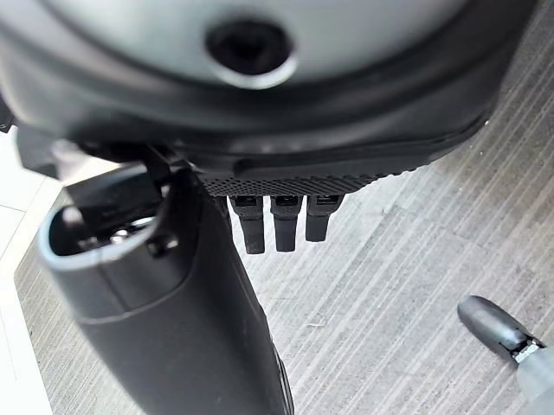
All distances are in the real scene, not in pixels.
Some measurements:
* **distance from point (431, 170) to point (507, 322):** 343 millimetres.
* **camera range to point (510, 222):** 532 millimetres.
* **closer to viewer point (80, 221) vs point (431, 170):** Point (80, 221).
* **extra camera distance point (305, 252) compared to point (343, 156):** 674 millimetres.
